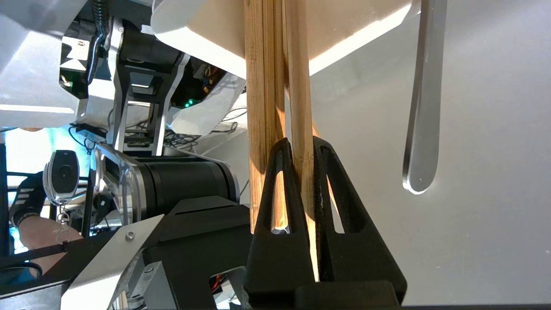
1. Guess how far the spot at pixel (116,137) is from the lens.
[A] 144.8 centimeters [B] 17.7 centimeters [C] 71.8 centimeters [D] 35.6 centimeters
[C]
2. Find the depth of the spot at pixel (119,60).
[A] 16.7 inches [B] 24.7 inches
[B]
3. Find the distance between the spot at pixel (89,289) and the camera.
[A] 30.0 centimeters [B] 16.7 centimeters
[A]
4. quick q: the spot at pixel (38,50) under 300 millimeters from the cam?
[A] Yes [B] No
[B]
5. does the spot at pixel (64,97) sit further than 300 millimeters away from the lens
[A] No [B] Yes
[B]
